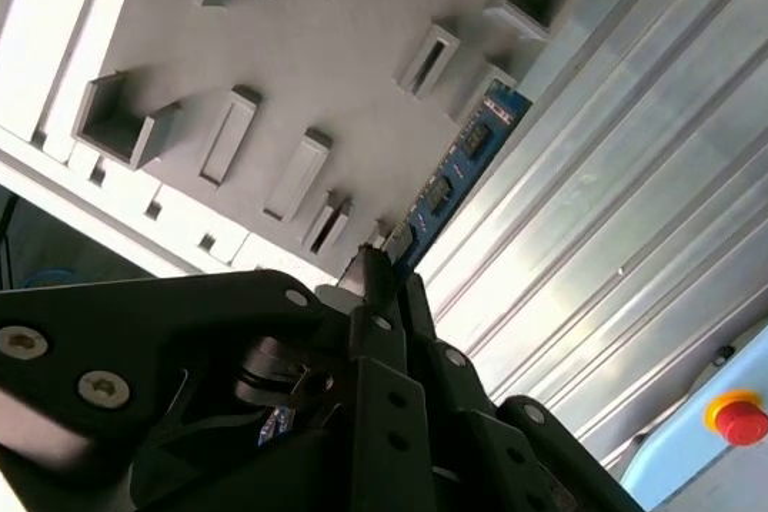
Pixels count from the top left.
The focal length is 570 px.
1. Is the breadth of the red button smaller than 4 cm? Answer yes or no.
Yes
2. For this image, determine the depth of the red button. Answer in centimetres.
36.1 cm
